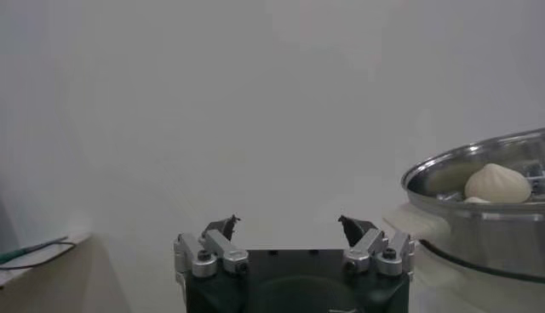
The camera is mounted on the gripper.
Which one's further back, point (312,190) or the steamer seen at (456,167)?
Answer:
point (312,190)
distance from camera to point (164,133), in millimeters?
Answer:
about 633mm
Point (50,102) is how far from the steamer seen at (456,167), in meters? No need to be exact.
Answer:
about 0.82m
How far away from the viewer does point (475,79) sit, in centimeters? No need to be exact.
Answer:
about 63cm
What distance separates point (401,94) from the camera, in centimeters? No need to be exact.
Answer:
about 63cm
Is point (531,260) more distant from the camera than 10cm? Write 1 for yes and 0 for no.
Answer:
1
